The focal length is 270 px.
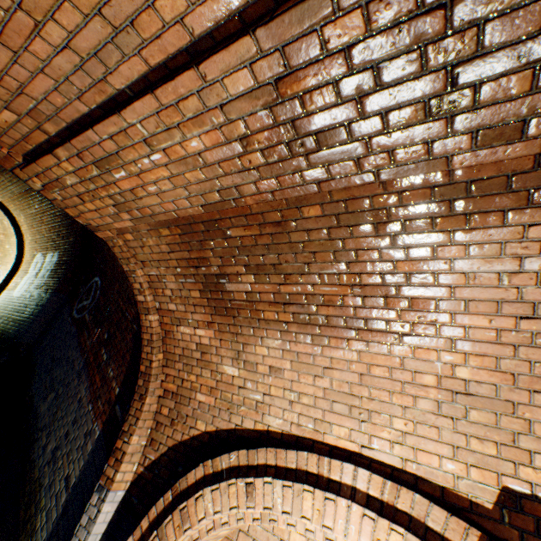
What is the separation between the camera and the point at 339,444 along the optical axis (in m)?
2.26

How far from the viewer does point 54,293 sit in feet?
22.6

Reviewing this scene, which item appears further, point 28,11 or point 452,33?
point 28,11

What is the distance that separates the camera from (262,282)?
2458mm

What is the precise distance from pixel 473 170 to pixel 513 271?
0.63 meters

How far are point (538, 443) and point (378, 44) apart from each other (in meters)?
2.29

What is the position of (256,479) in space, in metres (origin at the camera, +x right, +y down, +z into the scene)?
(-0.12, 1.74, 2.30)

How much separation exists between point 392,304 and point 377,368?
1.79ft

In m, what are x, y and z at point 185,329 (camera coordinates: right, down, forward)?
(-1.02, 0.70, 3.28)

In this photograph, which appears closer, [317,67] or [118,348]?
[317,67]

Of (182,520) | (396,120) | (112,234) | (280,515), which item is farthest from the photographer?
(112,234)

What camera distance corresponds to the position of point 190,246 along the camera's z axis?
2663mm

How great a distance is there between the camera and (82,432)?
13.2 feet

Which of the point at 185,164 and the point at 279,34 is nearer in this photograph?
the point at 279,34

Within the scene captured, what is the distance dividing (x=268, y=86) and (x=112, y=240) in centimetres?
272

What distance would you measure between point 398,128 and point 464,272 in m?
0.98

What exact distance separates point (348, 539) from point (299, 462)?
0.56m

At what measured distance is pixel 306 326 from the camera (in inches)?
93.5

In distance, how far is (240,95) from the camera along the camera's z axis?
4.11ft

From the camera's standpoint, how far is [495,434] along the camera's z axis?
1.75m

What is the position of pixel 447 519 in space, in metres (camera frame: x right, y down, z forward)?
(1.11, 1.56, 1.73)

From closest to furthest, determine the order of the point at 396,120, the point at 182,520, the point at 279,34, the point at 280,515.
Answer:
1. the point at 279,34
2. the point at 396,120
3. the point at 280,515
4. the point at 182,520

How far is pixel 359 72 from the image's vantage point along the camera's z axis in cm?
104
